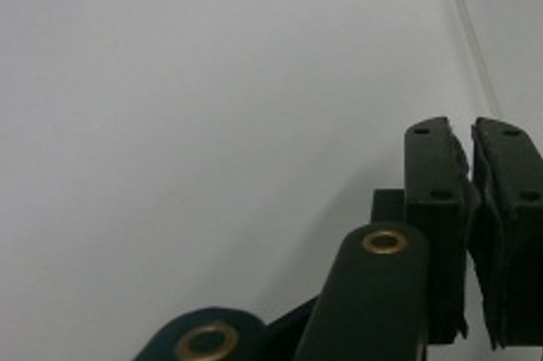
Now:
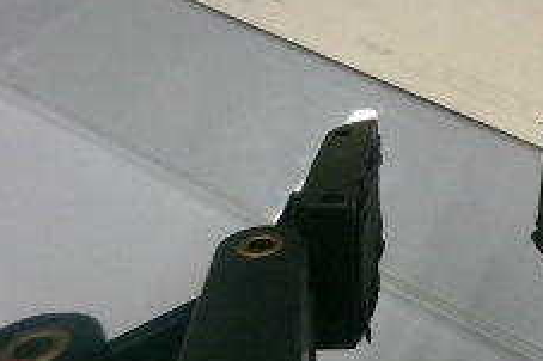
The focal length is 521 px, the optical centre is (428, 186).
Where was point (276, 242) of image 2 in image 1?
on the gripper
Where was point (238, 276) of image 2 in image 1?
on the gripper
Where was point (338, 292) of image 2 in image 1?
on the gripper
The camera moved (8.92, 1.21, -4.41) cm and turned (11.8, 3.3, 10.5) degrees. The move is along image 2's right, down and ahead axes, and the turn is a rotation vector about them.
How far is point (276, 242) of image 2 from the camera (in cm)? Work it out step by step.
In image 1: it moves with the camera, so can't triangulate
Estimated depth ≈ 7.7 cm
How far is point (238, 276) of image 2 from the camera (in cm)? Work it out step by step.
In image 1: it moves with the camera, so can't triangulate
Estimated depth ≈ 7.0 cm
